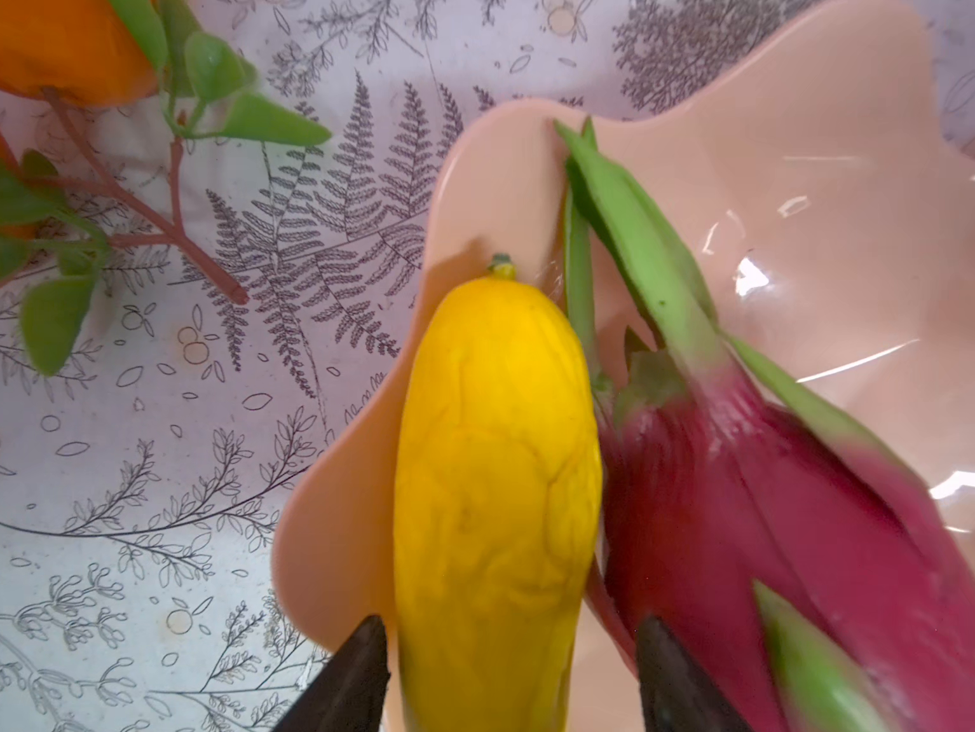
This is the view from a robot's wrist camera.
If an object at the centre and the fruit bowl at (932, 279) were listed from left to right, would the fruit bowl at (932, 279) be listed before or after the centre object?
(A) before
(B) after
B
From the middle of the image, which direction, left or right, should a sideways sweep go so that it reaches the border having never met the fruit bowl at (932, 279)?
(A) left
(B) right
A
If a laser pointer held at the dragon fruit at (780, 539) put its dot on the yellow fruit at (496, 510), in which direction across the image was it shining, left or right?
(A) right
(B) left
B
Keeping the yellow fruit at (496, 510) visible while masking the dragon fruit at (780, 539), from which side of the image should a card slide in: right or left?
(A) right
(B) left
A
